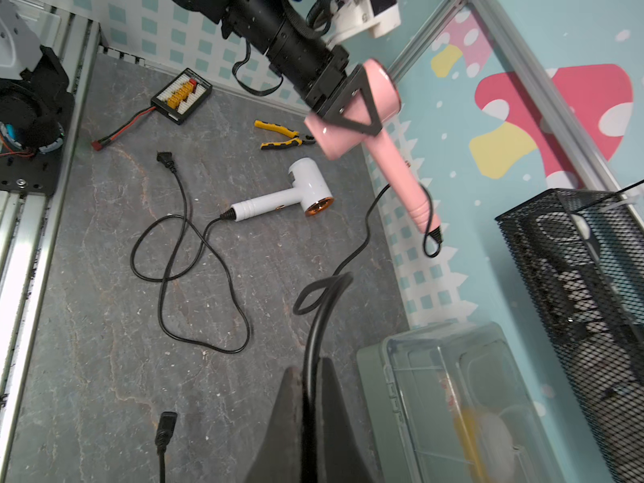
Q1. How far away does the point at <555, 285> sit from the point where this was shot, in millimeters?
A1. Looking through the camera, the point at <555, 285> is about 374 mm away.

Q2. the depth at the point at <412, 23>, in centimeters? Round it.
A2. Seen from the camera, the point at <412, 23> lies at a depth of 70 cm.

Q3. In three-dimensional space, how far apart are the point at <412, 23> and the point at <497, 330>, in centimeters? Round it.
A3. The direct distance between the point at <412, 23> and the point at <497, 330> works out to 70 cm.

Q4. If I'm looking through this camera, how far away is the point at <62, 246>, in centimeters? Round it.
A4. Along the camera's viewing axis, the point at <62, 246> is 38 cm out.

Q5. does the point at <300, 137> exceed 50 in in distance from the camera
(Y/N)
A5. N

